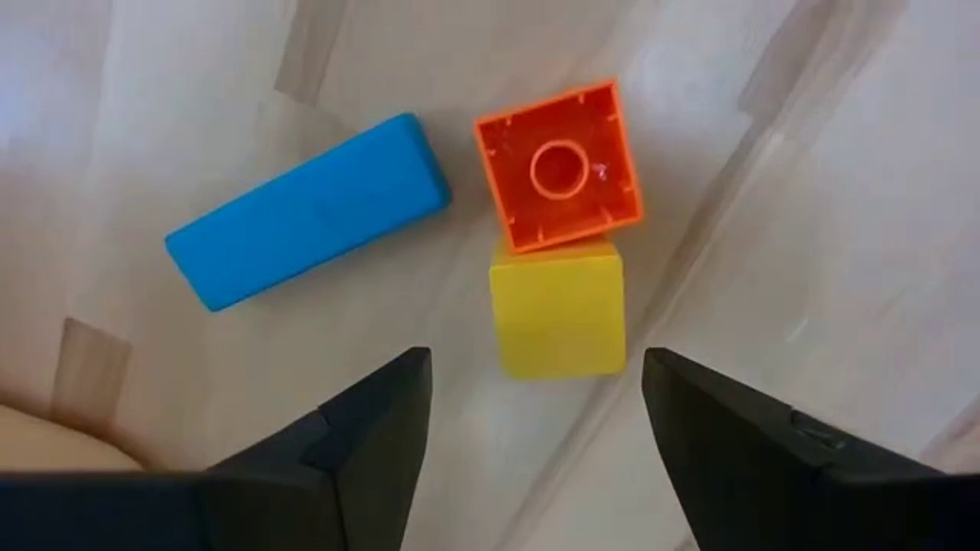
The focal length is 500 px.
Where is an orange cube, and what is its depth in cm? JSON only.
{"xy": [553, 143], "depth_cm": 10.8}
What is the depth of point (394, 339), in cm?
15.4
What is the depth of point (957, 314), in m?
0.139
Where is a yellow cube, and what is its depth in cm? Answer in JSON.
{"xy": [556, 285], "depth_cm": 11.1}
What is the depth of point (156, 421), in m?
0.172
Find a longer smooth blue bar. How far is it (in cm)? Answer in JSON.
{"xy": [369, 185], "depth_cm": 12.2}
